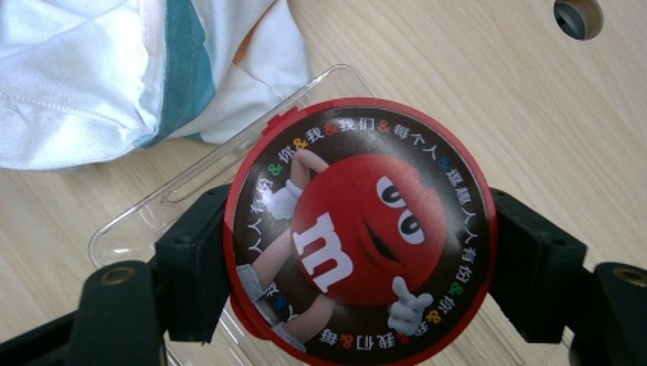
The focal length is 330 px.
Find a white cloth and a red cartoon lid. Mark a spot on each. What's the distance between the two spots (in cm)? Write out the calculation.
White cloth: pixel (95, 87), depth ≈ 16.4 cm
Red cartoon lid: pixel (347, 305), depth ≈ 7.0 cm
Difference in the image plane ≈ 13.9 cm
Depth difference = 16.4 - 7.0 = 9.4 cm
Distance = sqrt(difference in the image plane^2 + depth difference^2) = sqrt(13.9^2 + 9.4^2) = 16.8 cm
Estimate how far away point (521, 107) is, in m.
0.281
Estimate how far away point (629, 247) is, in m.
0.279
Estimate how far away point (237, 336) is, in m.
0.224
